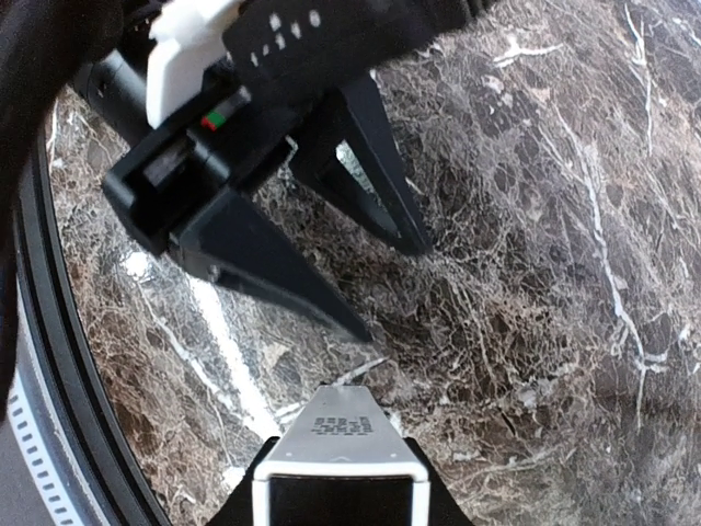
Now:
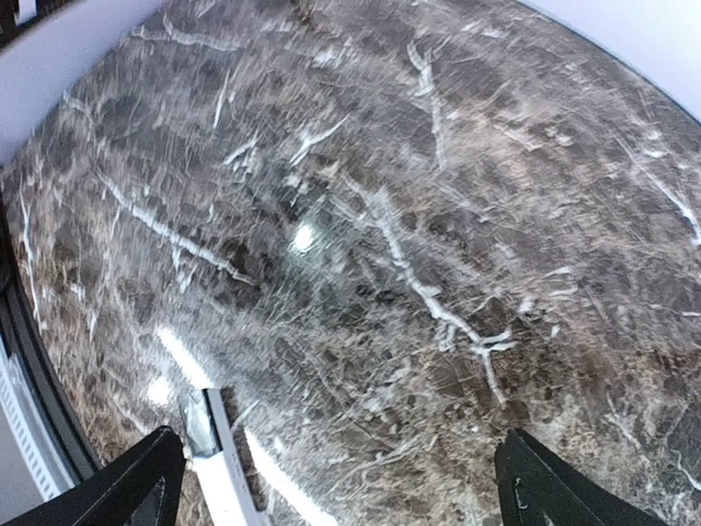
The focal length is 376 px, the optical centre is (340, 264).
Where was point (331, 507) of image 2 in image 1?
hidden
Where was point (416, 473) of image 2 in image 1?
[540, 487]
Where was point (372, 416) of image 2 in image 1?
[524, 412]
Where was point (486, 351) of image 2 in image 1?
[645, 368]
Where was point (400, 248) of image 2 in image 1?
[601, 220]
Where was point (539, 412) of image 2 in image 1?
[660, 446]
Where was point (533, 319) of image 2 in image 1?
[686, 349]
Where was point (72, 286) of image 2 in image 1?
hidden
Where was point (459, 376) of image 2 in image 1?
[617, 388]
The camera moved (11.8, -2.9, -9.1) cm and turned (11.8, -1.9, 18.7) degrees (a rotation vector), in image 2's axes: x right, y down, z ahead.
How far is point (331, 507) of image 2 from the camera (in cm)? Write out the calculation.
In image 1: hidden, so can't triangulate
Depth ≈ 24.3 cm
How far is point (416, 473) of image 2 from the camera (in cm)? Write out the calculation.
In image 1: (540, 487)
Lens distortion: too large to triangulate
Depth ≈ 24.1 cm
